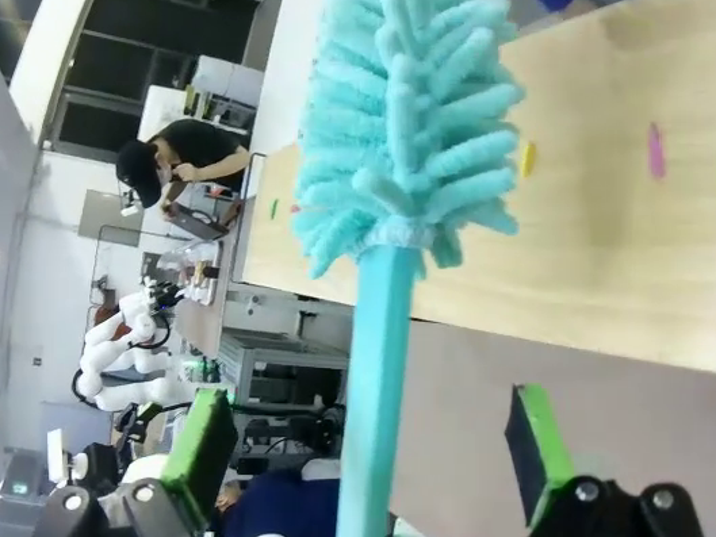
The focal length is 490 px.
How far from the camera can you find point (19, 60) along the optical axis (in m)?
4.026

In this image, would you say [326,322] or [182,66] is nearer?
[326,322]

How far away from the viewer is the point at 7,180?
387.2cm

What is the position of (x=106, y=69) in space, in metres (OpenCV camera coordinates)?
(-2.902, -2.306, 4.822)

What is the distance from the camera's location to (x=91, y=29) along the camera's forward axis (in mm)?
4561

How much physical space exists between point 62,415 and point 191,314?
3779mm

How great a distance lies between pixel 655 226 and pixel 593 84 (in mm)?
93

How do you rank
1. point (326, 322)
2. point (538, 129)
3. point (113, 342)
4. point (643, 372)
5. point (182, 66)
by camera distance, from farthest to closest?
point (182, 66), point (326, 322), point (113, 342), point (643, 372), point (538, 129)

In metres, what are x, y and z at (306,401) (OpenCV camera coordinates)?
(-0.266, 0.690, 2.476)

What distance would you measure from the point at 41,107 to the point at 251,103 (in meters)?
2.385

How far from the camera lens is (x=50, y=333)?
196.47 inches

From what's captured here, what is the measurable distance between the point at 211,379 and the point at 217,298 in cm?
54.7

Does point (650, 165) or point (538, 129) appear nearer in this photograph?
point (650, 165)

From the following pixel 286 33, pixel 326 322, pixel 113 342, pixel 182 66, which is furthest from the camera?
pixel 182 66

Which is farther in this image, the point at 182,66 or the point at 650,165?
the point at 182,66

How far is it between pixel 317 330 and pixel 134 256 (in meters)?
3.422

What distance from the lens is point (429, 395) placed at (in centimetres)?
84.1

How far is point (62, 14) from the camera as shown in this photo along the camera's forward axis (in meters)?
4.124

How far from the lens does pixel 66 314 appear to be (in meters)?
5.092

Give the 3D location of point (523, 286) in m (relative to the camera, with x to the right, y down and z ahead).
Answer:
(0.096, 0.010, 0.275)

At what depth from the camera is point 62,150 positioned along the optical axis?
15.861 ft

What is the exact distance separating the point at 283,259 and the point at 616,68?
452 mm

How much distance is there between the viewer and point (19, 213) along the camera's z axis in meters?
4.644
